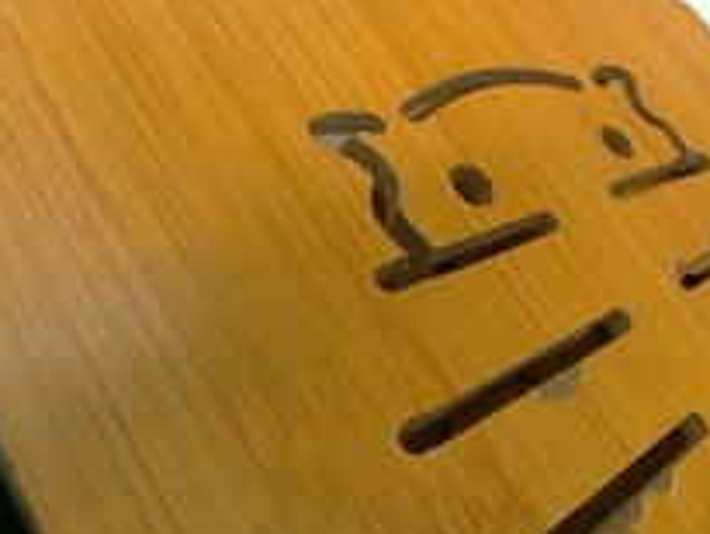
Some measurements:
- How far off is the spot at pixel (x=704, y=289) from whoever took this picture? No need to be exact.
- About 94 millimeters.
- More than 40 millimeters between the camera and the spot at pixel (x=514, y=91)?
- Yes.
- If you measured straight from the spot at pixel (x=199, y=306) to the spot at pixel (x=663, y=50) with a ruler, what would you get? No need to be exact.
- About 99 millimeters.
